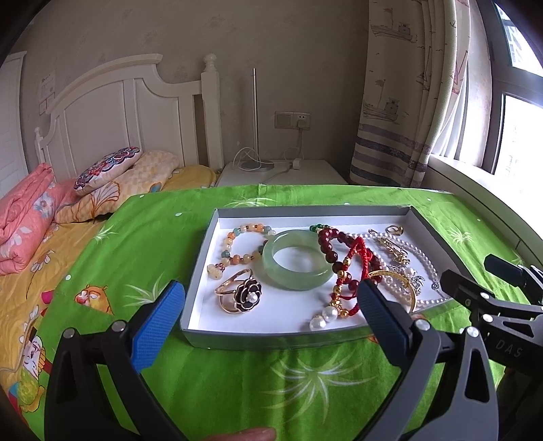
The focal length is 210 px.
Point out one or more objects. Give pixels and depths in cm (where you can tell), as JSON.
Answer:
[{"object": "curtain", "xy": [407, 84], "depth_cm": 50.8}, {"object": "black flower ring", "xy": [247, 293]}, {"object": "white nightstand", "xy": [283, 176], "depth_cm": 82.5}, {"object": "white headboard", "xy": [112, 112], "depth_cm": 76.3}, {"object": "pale green jade bangle", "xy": [297, 259]}, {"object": "multicolour bead bracelet", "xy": [231, 236]}]

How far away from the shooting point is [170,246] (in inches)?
9.71

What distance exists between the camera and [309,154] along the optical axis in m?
1.025

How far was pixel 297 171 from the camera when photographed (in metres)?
0.870

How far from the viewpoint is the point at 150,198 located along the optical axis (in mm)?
360

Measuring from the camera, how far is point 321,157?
3.398 feet

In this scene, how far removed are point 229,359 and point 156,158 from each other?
3.122 feet

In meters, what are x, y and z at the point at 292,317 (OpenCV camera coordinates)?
(0.018, 0.080, 0.166)

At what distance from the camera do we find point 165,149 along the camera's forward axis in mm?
924

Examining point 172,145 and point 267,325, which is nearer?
point 267,325

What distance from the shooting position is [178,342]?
0.142 metres

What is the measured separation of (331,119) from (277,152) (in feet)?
1.060

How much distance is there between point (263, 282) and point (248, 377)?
0.094m

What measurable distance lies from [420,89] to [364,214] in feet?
1.987

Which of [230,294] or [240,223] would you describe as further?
[240,223]

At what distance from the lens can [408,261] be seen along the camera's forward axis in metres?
0.208

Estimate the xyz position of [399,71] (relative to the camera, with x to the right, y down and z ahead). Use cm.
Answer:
(47.2, -55.7, 50.4)

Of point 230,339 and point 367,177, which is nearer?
point 230,339
